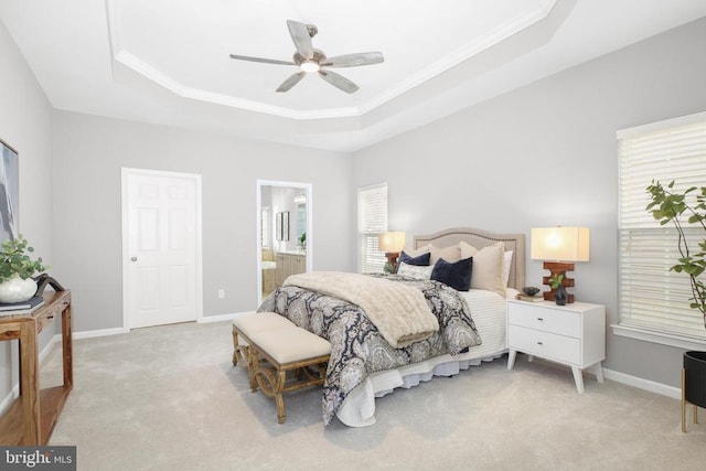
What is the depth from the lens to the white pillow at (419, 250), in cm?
456.8
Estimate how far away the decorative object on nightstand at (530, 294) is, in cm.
320.9
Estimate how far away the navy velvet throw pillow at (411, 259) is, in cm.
419.1
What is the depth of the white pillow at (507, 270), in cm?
372.9
